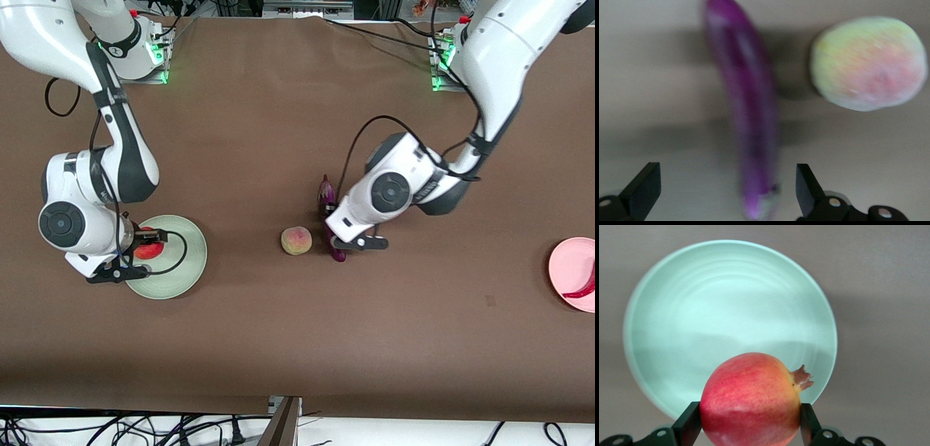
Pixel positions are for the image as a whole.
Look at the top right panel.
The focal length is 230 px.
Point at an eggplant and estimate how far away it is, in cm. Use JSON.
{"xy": [749, 90], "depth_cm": 17.5}
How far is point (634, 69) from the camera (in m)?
0.192
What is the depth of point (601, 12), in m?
0.175
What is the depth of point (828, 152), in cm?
24.8
